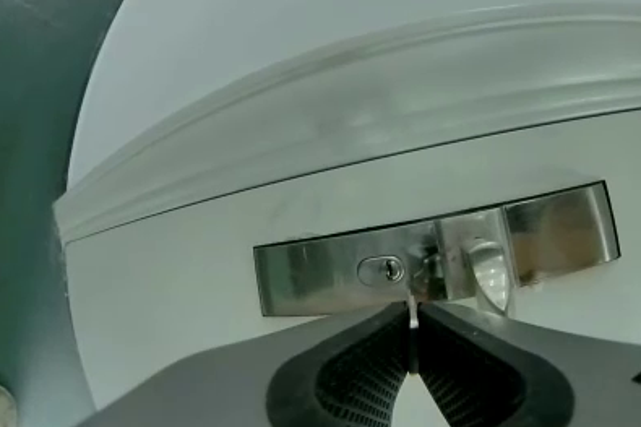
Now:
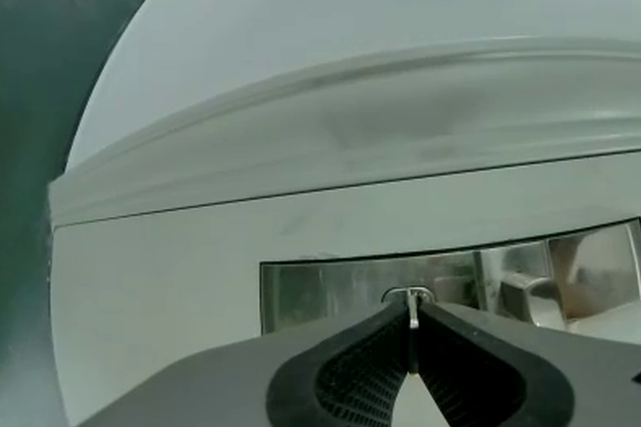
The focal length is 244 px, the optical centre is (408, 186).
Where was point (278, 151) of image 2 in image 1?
[258, 143]
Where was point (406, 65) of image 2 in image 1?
[369, 48]
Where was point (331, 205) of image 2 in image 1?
[311, 188]
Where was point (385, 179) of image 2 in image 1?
[357, 160]
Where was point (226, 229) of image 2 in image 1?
[221, 220]
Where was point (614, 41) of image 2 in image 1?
[581, 5]
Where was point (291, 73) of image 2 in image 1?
[262, 67]
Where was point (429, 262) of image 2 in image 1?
[399, 233]
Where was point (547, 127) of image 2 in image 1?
[511, 97]
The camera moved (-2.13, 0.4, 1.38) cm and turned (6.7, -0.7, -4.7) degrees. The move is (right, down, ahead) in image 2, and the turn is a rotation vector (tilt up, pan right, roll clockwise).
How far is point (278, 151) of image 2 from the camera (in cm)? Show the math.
Match in image 1: (258, 143)
Lens distortion: too large to triangulate
Depth by eye: about 20.2 cm
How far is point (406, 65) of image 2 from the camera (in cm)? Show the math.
Match in image 1: (369, 48)
Lens distortion: too large to triangulate
Depth by eye: about 19.6 cm
